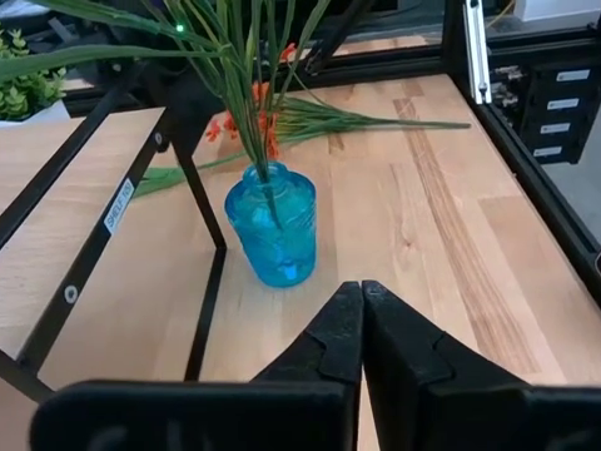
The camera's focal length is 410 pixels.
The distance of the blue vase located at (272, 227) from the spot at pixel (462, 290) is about 16.1 cm.
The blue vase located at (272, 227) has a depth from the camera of 30.0 cm.
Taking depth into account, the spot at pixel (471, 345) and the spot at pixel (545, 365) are 4.8 cm apart.
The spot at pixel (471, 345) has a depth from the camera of 28.6 cm.
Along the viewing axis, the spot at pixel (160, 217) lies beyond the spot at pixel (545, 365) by 17.8 cm.
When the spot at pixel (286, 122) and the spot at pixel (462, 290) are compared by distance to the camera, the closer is the spot at pixel (462, 290).
